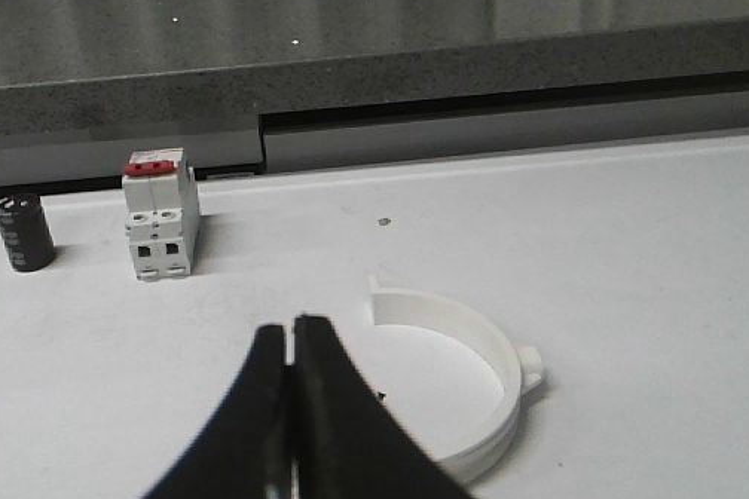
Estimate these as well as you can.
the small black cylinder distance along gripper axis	33.8 cm
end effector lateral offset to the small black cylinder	17.8 cm left
